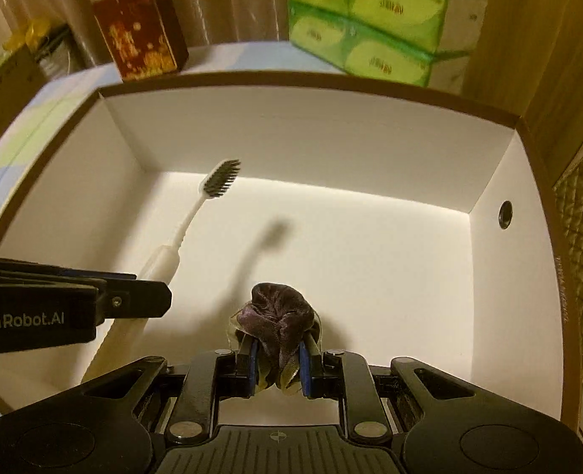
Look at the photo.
Hey, which is nearer the camera, the point at x=82, y=134 or the point at x=503, y=254? Tell me briefly.

I'd say the point at x=503, y=254.

When you look at this picture and think about how far things are from the camera, which would you say is nearer, the point at x=361, y=396 or the point at x=53, y=95? Tell me briefly.

the point at x=361, y=396

What's the z-distance of the point at x=306, y=225 from the camera (centimeters)? Tell me briefly.

The camera is 26.0 cm from the point at x=306, y=225.

distance from the point at x=306, y=225 to the point at x=361, y=396 (centimeters)? Tell me briefly.

Around 19.8 cm.

The point at x=253, y=96 is how far from the camera (centimeters)? Tell me briefly.

The depth is 20.7 cm.

Estimate the distance between the camera and the point at x=179, y=68. [centimeters] Tell me briefly.

I'd estimate 42.5 cm.

How far is the point at x=503, y=254 from the point at x=82, y=134 (centimeters)? Tell me briefly.

They're about 33.6 cm apart.

